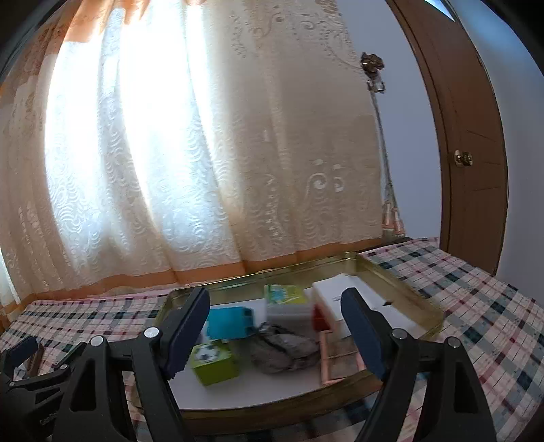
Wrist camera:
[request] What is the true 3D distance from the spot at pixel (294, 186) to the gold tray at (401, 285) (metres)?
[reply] 0.242
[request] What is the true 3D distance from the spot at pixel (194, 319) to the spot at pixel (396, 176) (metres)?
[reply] 0.547
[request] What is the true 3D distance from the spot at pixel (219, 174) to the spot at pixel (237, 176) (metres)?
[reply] 0.032
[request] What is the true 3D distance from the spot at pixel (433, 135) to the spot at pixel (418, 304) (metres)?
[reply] 0.588
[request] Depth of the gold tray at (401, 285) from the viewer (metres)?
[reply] 0.208
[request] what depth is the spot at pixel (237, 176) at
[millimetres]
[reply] 354
